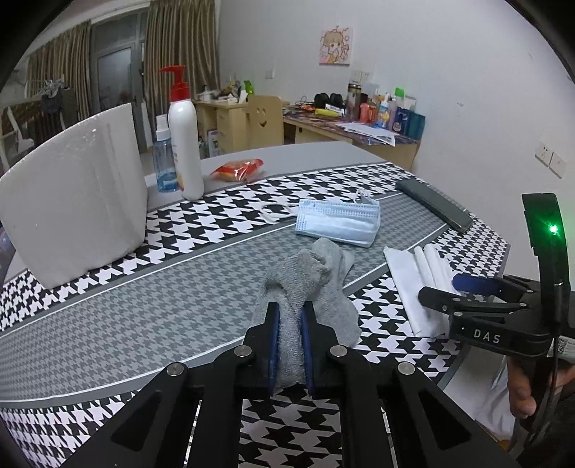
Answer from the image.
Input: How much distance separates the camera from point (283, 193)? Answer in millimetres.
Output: Approximately 318 millimetres.
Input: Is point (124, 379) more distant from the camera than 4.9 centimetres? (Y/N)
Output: Y
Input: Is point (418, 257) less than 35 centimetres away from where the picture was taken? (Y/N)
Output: Y
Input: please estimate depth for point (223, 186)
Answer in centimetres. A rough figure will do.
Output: Its depth is about 33 centimetres.
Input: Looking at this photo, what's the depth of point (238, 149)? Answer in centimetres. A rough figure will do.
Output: Somewhere near 164 centimetres.
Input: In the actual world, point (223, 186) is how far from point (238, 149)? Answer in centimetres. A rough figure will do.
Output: Best guess: 153 centimetres.
